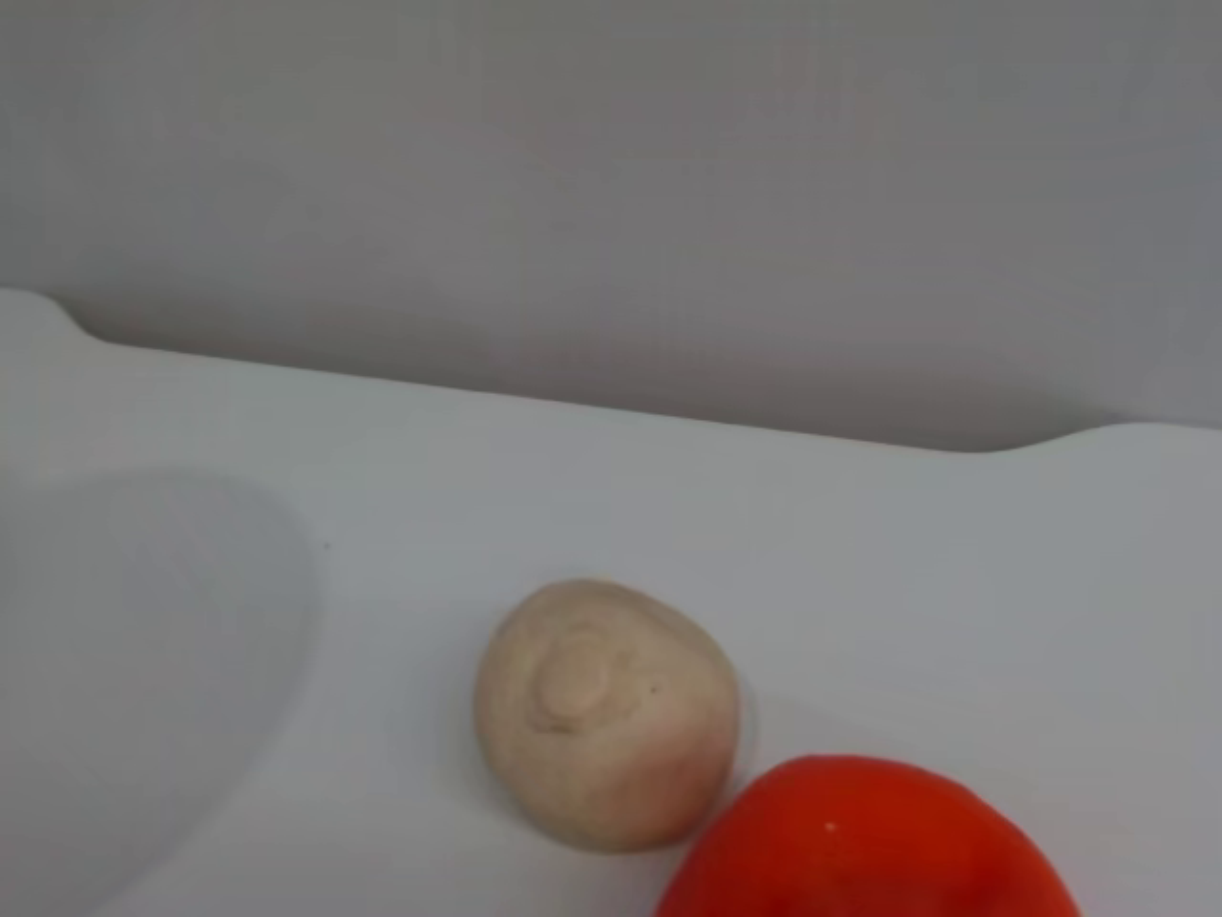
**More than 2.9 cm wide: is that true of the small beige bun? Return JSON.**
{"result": true}

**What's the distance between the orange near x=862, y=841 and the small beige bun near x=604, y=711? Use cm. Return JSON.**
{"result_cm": 5.9}

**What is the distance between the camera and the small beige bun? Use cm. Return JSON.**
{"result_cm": 24.7}

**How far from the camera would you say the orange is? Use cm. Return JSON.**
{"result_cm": 22.1}

